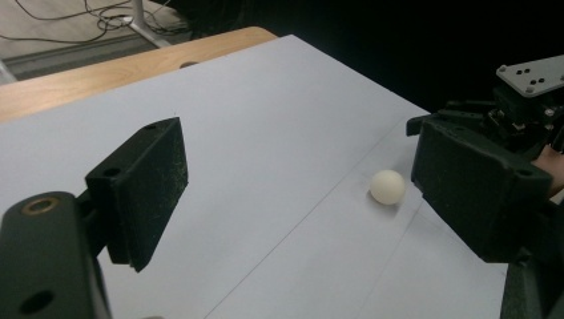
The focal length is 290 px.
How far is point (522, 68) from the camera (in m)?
0.302
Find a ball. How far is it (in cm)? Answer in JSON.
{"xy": [387, 186], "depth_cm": 32.3}
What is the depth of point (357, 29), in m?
1.238
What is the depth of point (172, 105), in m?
0.385
